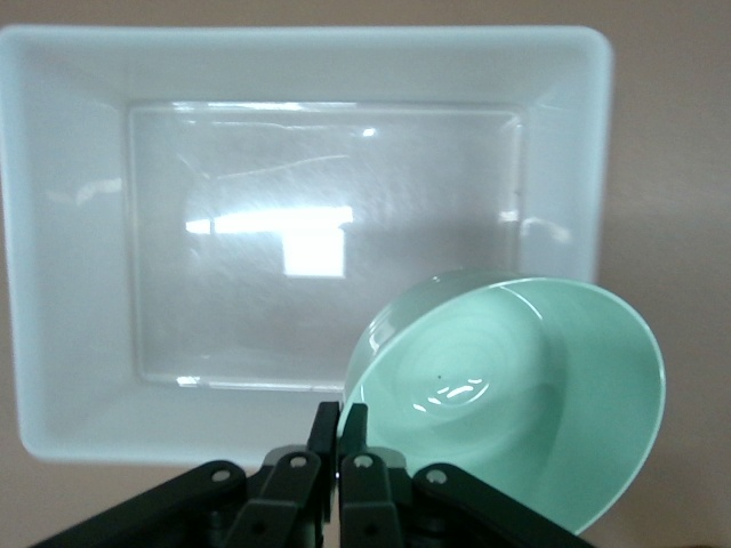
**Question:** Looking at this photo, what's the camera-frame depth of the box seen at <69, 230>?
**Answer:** About 28.0 centimeters.

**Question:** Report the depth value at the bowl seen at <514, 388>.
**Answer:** About 20.6 centimeters.

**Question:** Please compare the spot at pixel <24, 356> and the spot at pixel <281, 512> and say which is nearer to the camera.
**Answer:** The spot at pixel <281, 512>.

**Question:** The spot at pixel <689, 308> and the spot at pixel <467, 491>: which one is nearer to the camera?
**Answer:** The spot at pixel <467, 491>.

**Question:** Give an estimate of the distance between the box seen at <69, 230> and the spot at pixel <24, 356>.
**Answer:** About 8.2 centimeters.

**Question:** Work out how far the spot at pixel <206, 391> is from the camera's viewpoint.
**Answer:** About 34.7 centimeters.

